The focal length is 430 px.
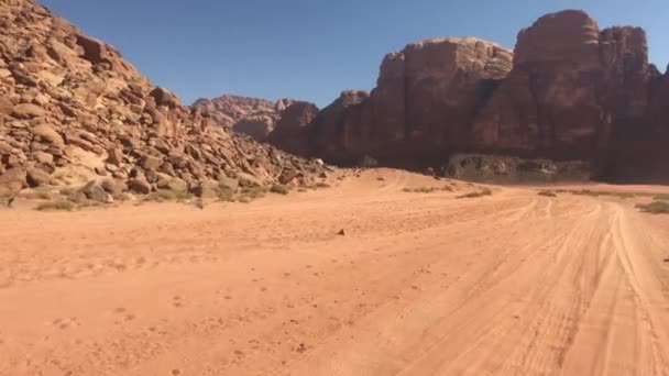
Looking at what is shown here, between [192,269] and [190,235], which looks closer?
[192,269]

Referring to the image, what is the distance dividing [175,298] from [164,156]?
1424 cm

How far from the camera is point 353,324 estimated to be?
512 cm

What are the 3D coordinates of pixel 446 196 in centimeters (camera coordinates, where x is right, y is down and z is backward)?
(659, 49, -2514)

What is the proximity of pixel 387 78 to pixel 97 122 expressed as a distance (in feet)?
208

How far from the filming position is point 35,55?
746 inches

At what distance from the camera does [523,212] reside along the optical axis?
679 inches

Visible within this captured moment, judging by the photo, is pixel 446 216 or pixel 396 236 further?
pixel 446 216

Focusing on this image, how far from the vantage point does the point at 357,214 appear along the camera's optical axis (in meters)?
15.1

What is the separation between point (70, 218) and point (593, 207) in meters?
21.9

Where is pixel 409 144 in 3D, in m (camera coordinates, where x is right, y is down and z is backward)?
(12.48, -7.20, -70.50)

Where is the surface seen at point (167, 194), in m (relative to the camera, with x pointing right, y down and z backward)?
(-6.00, 0.22, -15.34)

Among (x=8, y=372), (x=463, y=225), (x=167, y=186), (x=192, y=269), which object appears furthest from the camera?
(x=167, y=186)

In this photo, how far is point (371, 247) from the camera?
961 cm

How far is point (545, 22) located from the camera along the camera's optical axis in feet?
213

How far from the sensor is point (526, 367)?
159 inches

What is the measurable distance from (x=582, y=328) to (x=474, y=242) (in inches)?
220

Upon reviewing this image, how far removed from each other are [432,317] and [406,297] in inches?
32.4

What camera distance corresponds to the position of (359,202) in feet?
63.4

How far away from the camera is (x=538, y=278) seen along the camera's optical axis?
7.16 metres

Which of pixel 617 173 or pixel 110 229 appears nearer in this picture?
pixel 110 229

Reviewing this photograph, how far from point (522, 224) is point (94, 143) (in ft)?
52.7

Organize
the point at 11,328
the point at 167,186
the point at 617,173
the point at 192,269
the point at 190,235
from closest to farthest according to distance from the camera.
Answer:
the point at 11,328
the point at 192,269
the point at 190,235
the point at 167,186
the point at 617,173
